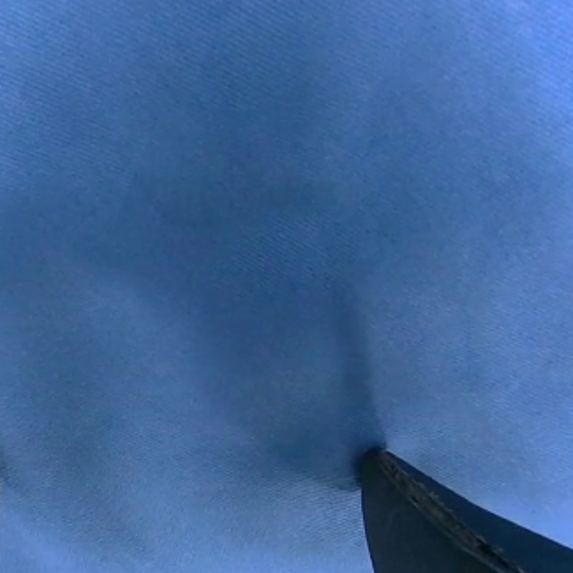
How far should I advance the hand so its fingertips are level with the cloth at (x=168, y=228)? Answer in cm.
About 2.1 cm.
